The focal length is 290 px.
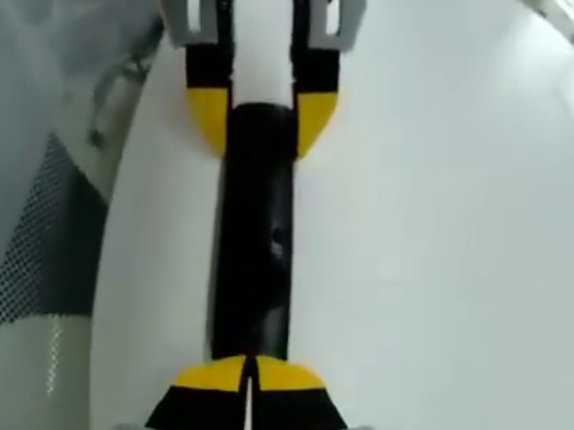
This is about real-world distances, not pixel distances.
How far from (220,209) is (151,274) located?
54 mm

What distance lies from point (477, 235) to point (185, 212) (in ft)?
0.66

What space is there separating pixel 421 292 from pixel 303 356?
0.270ft

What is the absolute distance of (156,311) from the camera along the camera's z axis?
14.1 cm

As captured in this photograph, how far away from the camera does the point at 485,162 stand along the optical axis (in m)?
0.21

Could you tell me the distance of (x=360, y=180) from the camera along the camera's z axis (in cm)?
18.3

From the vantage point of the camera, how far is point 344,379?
145 mm

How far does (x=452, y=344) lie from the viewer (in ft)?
0.52

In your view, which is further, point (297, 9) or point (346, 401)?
point (346, 401)

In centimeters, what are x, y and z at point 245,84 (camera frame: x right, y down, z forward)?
(-2.7, -9.3, 19.4)

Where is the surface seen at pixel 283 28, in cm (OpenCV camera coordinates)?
(0.2, -16.2, 22.0)

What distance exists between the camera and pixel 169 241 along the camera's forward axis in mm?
154

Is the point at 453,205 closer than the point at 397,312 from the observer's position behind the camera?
No

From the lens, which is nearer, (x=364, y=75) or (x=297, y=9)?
(x=297, y=9)

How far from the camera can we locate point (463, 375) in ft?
0.51

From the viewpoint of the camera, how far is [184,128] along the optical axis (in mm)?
176

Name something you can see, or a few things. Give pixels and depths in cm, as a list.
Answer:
- table [467, 231]: 18.5 cm
- remote [255, 259]: 14.5 cm

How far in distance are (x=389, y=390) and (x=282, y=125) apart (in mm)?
171
